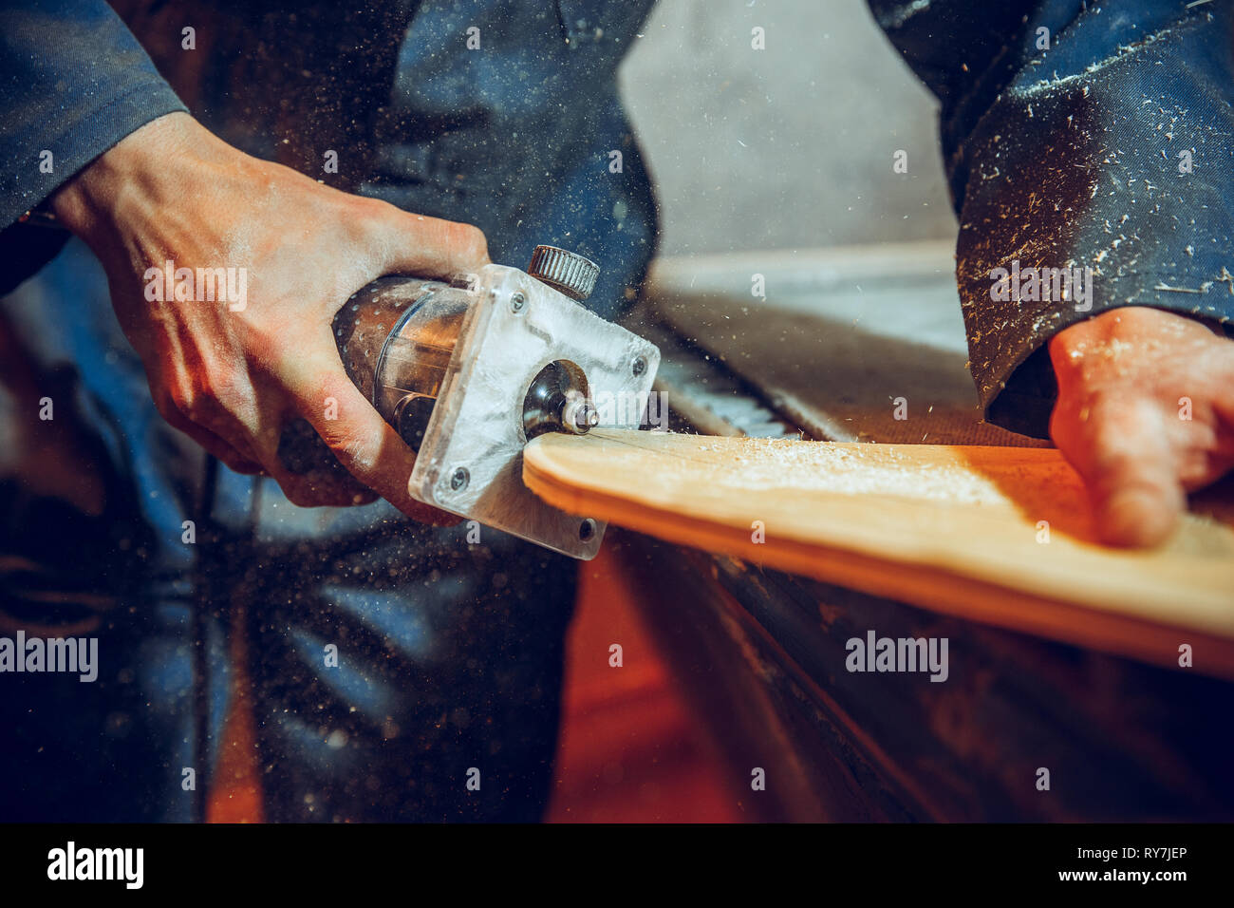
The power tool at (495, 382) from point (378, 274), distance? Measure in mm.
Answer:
101
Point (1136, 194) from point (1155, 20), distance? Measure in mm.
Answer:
130
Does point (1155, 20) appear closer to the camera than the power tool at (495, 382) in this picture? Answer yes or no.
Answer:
no
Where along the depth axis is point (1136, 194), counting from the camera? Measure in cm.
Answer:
33.3
